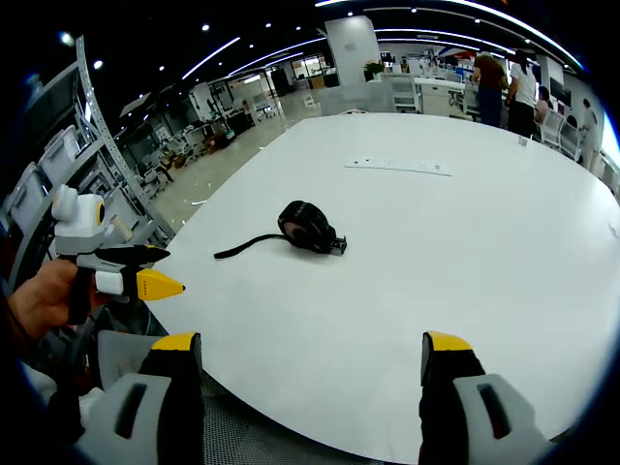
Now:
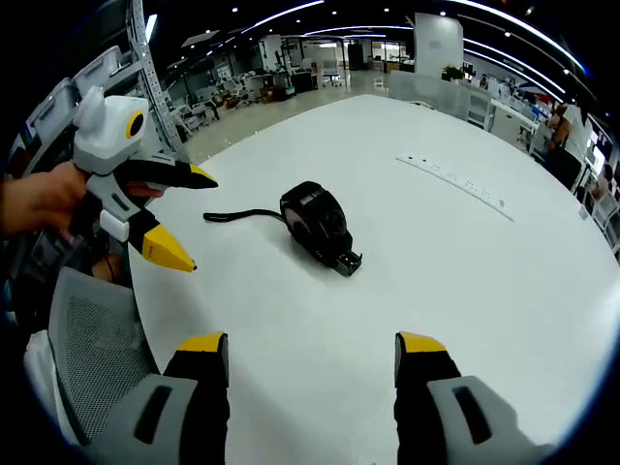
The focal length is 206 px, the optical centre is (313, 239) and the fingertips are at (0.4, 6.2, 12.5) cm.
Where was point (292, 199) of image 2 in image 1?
[286, 216]
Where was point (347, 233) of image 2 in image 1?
[330, 227]
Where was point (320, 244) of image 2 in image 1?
[315, 239]
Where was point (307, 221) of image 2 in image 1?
[303, 225]
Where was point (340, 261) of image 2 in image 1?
[332, 246]
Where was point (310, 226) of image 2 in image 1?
[306, 228]
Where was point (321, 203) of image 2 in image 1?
[308, 210]
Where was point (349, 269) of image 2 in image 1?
[340, 249]
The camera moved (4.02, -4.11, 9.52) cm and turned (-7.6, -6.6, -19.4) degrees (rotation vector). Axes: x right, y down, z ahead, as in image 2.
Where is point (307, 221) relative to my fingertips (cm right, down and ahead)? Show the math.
Same point in image 1: (303, 225)
Lens distortion: small
With the camera's turn undone = (303, 225) rotated by (7.6, 6.6, 19.4) degrees = (336, 199)
Parallax in x = 336 - 307 = 29 px
Pixels from centre = 336 - 313 = 23 px
Depth = (focal length * move right - pixels from centre * move ahead) / parallax = (206 * 4.02 - 23 * 9.52) / 29 = (828.12 - 218.96) / 29 = 609.16 / 29 = 21.0 cm
Right of the camera = (x - centre x) * depth / focal length = (307 - 313) * 21.0 / 206 = -0.6 cm
Down from the camera = (y - centre y) * depth / focal length = (221 - 239) * 21.0 / 206 = -1.8 cm
From the fingertips = (right, down, depth) - fingertips = (-0.6, -1.8, 21.0) - (0.4, 6.2, 12.5) = (-1.0, -8.0, 8.5) cm
Between the fingers? no
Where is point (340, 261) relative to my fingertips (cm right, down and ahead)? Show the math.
Same point in image 1: (332, 246)
Lens distortion: small
With the camera's turn undone = (332, 246) rotated by (7.6, 6.6, 19.4) degrees = (357, 229)
Parallax in y = 229 - 261 = -32 px
Pixels from centre = 229 - 239 = -10 px
Depth = (focal length * move down - pixels from centre * move ahead) / parallax = (206 * (-4.11) - (-10) * 9.52) / (-32) = (-846.66 - (-95.2)) / (-32) = -751.46 / (-32) = 23.5 cm
Right of the camera = (x - centre x) * depth / focal length = (340 - 313) * 23.5 / 206 = 3.1 cm
Down from the camera = (y - centre y) * depth / focal length = (261 - 239) * 23.5 / 206 = 2.5 cm
From the fingertips = (right, down, depth) - fingertips = (3.1, 2.5, 23.5) - (0.4, 6.2, 12.5) = (2.7, -3.7, 11.0) cm
Between the fingers? no
